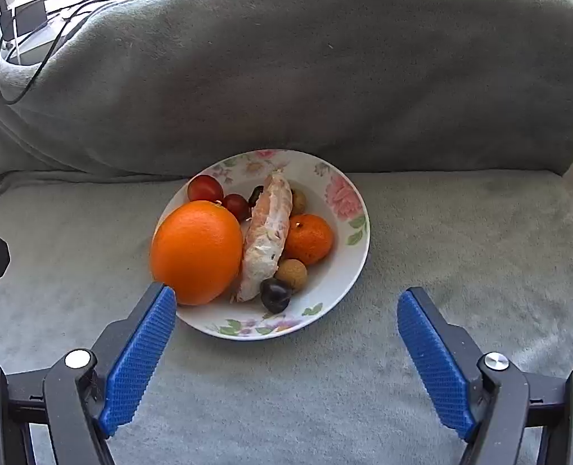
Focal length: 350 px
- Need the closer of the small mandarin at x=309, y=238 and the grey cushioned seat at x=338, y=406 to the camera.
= grey cushioned seat
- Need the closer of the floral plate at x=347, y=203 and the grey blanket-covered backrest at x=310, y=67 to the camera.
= grey blanket-covered backrest
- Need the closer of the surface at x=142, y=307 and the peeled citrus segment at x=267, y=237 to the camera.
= surface at x=142, y=307
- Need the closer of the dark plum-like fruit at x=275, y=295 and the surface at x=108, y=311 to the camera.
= dark plum-like fruit at x=275, y=295
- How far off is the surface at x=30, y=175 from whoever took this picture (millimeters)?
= 403
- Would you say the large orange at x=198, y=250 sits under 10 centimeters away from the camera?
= no
